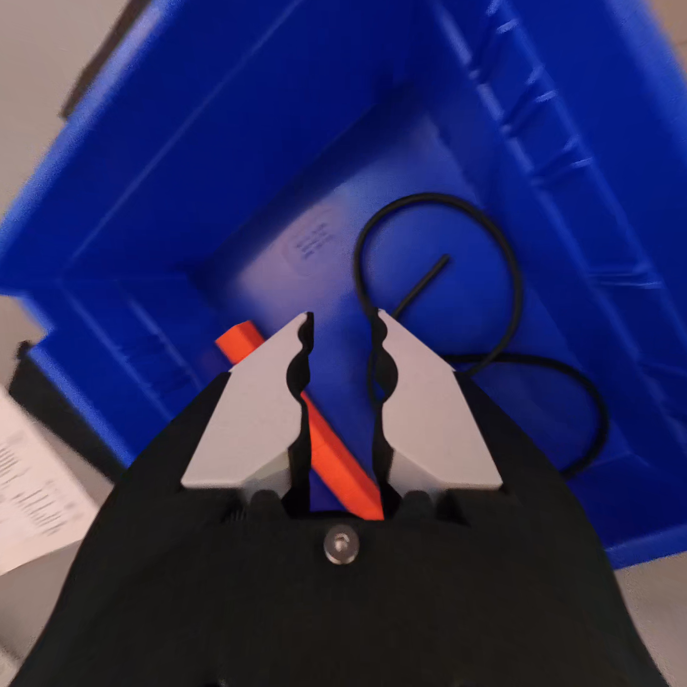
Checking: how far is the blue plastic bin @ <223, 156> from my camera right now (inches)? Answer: 5.2 in
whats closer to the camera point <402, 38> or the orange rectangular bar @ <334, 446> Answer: point <402, 38>
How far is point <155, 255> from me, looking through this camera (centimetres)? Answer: 16.4 cm
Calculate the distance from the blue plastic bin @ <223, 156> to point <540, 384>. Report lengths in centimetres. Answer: 21.8 cm
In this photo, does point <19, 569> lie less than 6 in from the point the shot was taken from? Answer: no
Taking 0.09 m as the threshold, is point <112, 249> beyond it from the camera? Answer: yes
